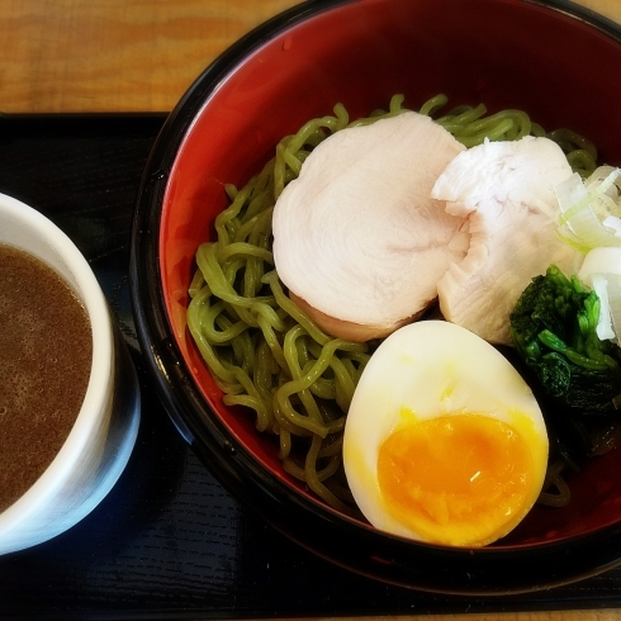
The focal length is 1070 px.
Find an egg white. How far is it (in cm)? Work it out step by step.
Location: (427, 394)
Edges: (344, 453), (511, 366)
Size in the image = √((511 − 344)² + (453 − 366)²) = 188 px
Actual size ≈ 4.4 cm
Distance from the camera = focal length × actual size / size in the image = 1070 × 4.4 / 188 = 25.0 cm
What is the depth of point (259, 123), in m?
0.29
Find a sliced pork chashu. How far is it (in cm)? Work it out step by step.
Location: (368, 227)
Edges: (332, 333), (411, 113)
Size in the image = √((411 − 332)² + (333 − 113)²) = 234 px
Actual size ≈ 6.1 cm
Distance from the camera = focal length × actual size / size in the image = 1070 × 6.1 / 234 = 27.9 cm
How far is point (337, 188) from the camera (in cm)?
28.3
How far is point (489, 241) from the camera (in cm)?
26.9
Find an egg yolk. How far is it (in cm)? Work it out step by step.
Location: (456, 478)
Edges: (378, 473), (531, 483)
Size in the image = √((531 − 378)² + (483 − 473)²) = 153 px
Actual size ≈ 3.5 cm
Distance from the camera = focal length × actual size / size in the image = 1070 × 3.5 / 153 = 24.5 cm
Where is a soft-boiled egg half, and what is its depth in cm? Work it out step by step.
Location: (442, 437)
Edges: (412, 323), (473, 544)
Size in the image = √((473 − 412)² + (544 − 323)²) = 229 px
Actual size ≈ 5.3 cm
Distance from the camera = focal length × actual size / size in the image = 1070 × 5.3 / 229 = 24.8 cm
